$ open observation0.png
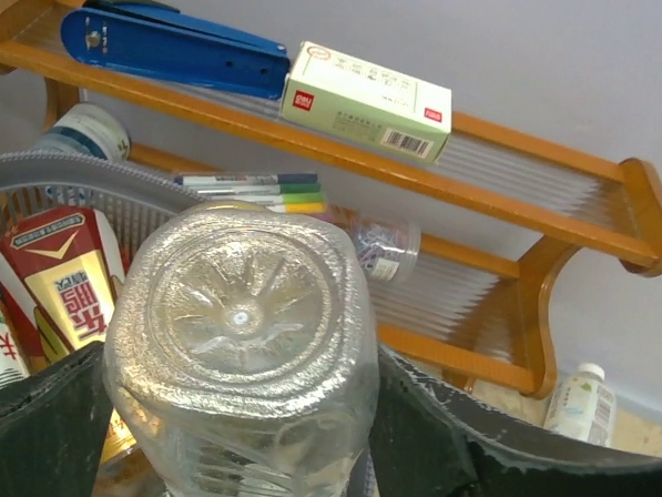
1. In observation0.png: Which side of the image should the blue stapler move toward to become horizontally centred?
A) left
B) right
B)
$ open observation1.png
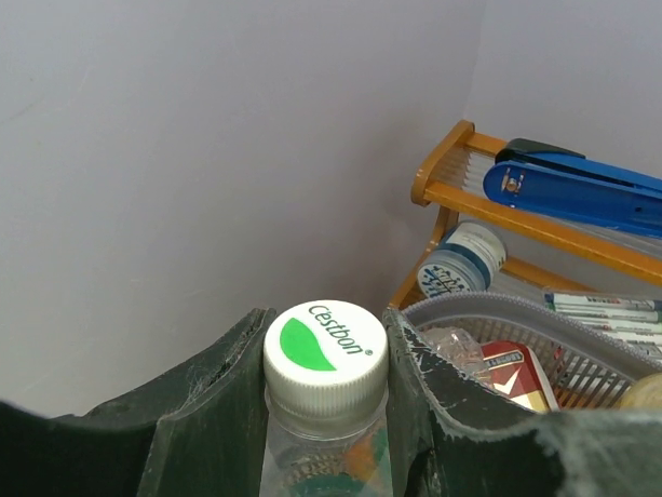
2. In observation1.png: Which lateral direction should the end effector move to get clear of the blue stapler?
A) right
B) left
B)
